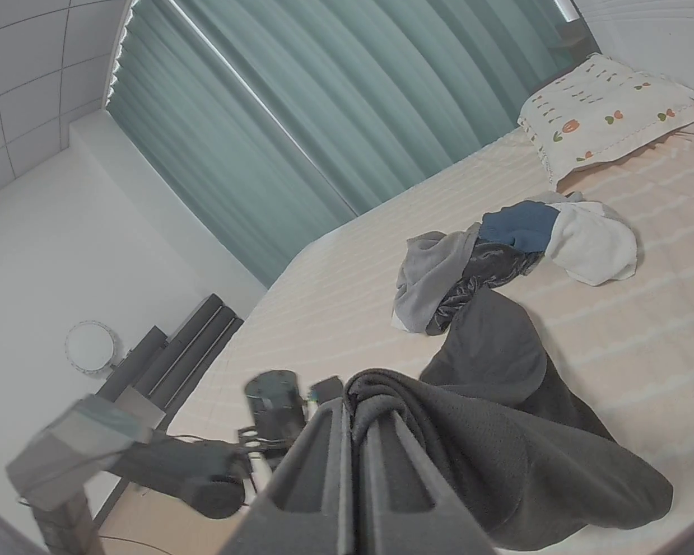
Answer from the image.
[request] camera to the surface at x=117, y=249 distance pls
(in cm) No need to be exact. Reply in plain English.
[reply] The surface at x=117, y=249 sits 239cm from the camera.
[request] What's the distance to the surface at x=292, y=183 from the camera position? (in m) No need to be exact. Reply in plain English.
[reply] The z-distance from the camera to the surface at x=292, y=183 is 2.12m.
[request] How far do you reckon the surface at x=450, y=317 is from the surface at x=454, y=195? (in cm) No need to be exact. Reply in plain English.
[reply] The segment joining the surface at x=450, y=317 and the surface at x=454, y=195 has a length of 61cm.
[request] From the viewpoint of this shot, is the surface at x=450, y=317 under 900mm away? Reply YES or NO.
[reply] YES
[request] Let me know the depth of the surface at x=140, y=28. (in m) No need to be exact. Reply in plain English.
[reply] The estimated depth of the surface at x=140, y=28 from the camera is 1.53m.
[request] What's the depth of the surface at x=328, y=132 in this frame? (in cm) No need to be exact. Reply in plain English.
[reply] From the lens, the surface at x=328, y=132 is about 172cm away.
